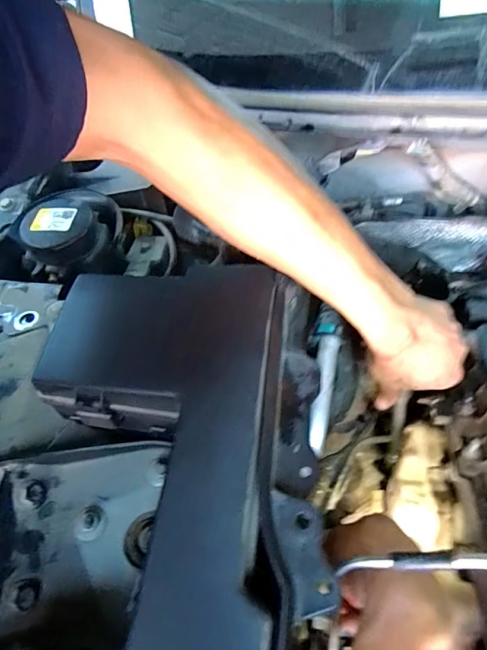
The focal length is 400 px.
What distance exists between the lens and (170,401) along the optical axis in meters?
0.274

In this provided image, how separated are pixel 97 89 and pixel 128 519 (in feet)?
0.969

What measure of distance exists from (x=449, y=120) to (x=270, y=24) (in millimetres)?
220

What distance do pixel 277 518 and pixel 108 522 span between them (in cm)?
14.9

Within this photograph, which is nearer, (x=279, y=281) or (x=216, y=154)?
(x=216, y=154)

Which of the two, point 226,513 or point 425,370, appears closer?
point 226,513

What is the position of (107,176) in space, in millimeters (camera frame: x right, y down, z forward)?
(-177, -192, 513)

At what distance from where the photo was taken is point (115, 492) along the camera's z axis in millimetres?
319

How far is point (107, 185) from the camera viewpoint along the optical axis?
516mm

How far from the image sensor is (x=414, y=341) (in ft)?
1.043

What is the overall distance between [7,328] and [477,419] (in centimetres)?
44.6

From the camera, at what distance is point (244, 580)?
0.213 meters

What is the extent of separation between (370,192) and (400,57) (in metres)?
0.147

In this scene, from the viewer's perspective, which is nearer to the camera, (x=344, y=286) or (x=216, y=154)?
(x=216, y=154)

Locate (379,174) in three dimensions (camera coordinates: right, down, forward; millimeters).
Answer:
(166, -183, 486)

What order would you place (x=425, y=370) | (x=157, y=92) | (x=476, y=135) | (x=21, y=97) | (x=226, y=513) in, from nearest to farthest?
(x=21, y=97)
(x=157, y=92)
(x=226, y=513)
(x=425, y=370)
(x=476, y=135)

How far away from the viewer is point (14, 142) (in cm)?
19.3

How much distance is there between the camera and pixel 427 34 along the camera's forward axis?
38.8cm

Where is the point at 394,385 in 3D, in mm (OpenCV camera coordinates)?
(136, 55, 358)

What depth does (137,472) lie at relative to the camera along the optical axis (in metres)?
0.330

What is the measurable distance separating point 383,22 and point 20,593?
577 mm

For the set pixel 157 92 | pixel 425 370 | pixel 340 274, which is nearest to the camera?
pixel 157 92

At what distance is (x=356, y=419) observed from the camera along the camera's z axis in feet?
1.929
